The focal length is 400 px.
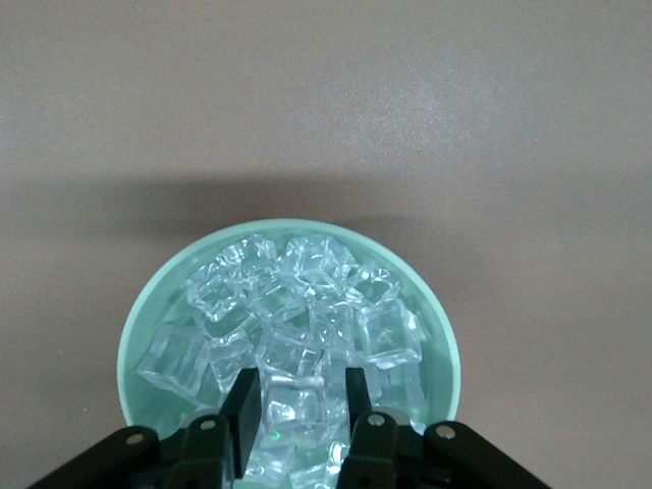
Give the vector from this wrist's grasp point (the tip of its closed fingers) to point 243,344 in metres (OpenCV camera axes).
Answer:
(-0.026, -0.017, 0.008)

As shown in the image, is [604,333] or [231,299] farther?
[604,333]

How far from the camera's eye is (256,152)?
0.189 meters

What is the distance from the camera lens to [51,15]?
17.8 cm

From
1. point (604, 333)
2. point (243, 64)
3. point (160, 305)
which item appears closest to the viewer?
point (160, 305)

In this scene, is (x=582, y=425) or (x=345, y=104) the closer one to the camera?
(x=345, y=104)

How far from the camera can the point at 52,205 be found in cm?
19.5

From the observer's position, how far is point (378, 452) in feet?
0.324

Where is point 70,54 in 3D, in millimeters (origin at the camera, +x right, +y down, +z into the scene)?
(-119, -89, 181)

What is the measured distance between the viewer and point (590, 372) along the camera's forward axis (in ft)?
0.693

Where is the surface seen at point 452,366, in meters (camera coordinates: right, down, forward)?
(0.048, 0.047, 0.153)

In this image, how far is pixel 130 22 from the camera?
17.8cm

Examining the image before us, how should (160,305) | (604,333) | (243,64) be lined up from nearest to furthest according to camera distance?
1. (160,305)
2. (243,64)
3. (604,333)

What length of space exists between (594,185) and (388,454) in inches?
6.69

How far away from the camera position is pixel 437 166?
190mm

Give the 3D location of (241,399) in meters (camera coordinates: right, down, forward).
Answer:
(-0.029, 0.052, 0.133)

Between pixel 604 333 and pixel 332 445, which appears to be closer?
pixel 332 445

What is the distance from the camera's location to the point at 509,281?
0.662 feet

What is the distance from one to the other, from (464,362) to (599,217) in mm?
100

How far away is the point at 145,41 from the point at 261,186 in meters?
0.084

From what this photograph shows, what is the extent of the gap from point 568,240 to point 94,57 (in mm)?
246

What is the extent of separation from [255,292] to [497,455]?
0.362 feet

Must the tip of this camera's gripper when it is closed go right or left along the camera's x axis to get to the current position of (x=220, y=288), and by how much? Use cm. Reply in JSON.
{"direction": "left", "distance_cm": 3.6}

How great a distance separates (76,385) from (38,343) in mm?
30

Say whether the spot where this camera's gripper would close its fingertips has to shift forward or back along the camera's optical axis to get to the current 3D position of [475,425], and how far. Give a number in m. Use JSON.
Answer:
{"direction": "forward", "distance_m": 0.054}

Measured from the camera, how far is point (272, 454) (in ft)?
0.551

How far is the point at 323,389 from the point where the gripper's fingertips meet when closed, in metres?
0.009
